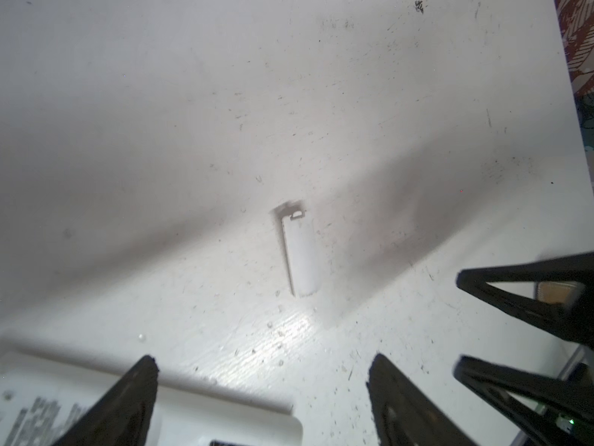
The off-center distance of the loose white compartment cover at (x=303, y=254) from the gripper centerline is 0.034 meters right.
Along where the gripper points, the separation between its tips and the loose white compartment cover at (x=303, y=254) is 0.101 meters.
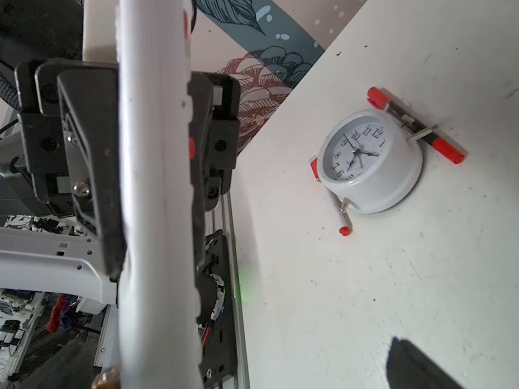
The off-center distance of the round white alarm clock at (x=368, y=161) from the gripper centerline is 0.117 meters right.
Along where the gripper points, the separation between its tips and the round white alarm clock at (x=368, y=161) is 0.186 meters.
